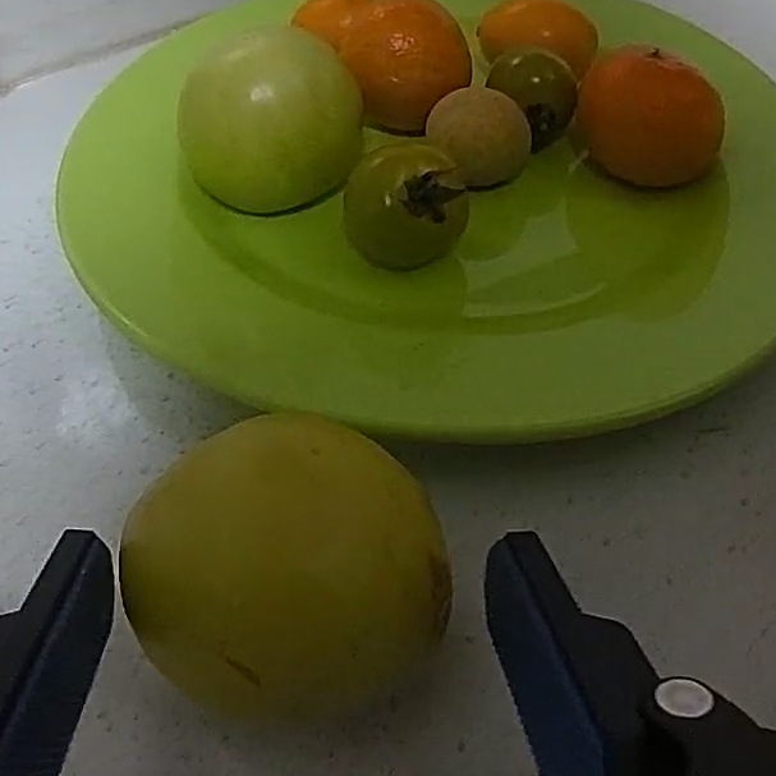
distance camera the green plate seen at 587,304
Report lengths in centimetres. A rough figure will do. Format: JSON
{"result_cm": 17}

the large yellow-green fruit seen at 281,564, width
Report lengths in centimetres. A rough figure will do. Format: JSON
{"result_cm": 5}

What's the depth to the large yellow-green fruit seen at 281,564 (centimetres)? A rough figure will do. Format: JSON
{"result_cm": 10}

